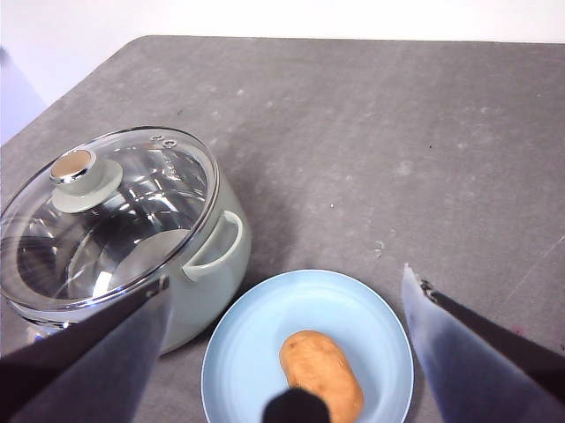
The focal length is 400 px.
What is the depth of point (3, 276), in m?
0.373
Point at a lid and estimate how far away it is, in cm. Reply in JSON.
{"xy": [102, 216], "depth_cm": 49.6}
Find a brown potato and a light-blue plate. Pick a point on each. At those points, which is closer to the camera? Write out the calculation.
Brown potato: pixel (314, 365), depth ≈ 33.5 cm
Light-blue plate: pixel (330, 303), depth ≈ 42.6 cm
Depths: 33.5 < 42.6
Closer to the camera: brown potato
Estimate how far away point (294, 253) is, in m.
0.484
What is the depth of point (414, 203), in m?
0.494
